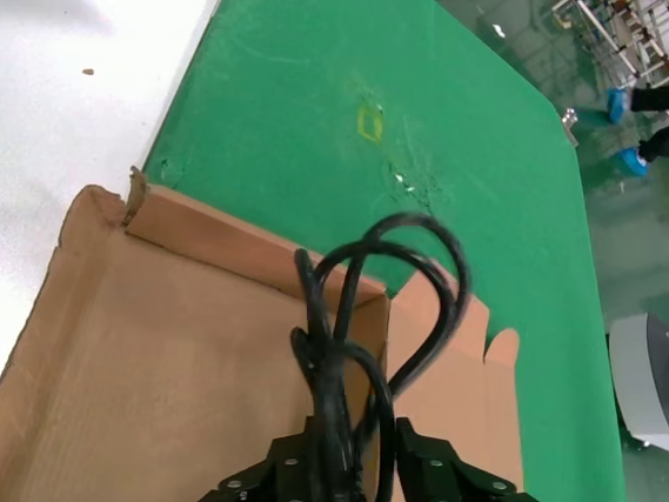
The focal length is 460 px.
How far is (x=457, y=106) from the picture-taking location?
594 mm

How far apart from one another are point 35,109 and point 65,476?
21.9 centimetres

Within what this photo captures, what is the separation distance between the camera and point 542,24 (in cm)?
334.2

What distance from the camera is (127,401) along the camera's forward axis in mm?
253

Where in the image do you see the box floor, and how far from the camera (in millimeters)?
[161,380], 268 millimeters

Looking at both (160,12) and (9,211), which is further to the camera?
(160,12)

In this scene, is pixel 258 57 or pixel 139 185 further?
pixel 258 57

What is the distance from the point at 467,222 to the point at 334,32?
0.820ft

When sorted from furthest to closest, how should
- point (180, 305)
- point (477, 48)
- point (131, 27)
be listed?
point (477, 48) → point (131, 27) → point (180, 305)

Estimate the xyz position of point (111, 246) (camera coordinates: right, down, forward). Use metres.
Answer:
(-0.134, -0.003, 0.274)

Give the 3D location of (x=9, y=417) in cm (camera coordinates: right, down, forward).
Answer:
(-14.5, 7.5, 19.9)

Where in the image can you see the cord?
(349, 333)

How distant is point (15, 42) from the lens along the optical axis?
0.295 m

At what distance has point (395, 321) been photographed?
332 mm

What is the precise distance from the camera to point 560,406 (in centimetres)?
50.5

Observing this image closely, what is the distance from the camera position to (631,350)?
1942 millimetres

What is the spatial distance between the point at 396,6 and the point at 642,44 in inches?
173.36

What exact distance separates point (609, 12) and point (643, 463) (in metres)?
3.464

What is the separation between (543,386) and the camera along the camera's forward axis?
50.0cm
